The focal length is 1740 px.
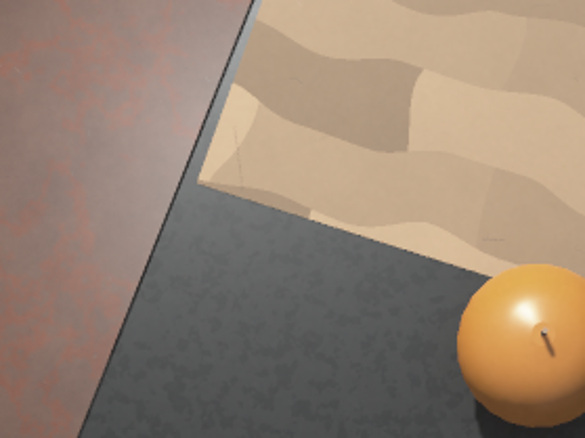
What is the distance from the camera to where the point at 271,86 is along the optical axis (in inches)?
34.13

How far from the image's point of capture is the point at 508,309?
769 mm

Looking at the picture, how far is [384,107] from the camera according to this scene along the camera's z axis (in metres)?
0.861

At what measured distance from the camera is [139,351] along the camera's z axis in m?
0.844

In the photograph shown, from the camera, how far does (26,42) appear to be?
1.545m
